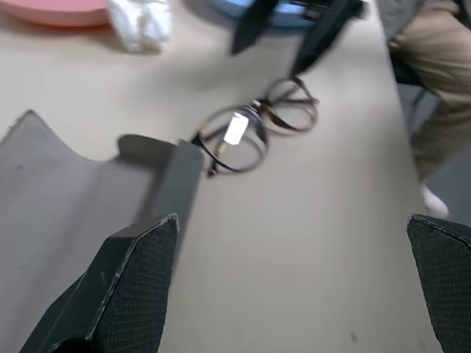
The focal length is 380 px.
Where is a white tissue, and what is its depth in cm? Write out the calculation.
Location: (139, 10)
Edges: (113, 26), (168, 6)
Apparent size = √((168 − 113)² + (26 − 6)²) = 59 px
True size ≈ 5.8 cm
Distance = focal length × true size ÷ apparent size = 380 × 5.8 ÷ 59 = 37.4 cm
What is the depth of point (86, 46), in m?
0.362
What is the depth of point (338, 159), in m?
0.290
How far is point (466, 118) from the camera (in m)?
0.965
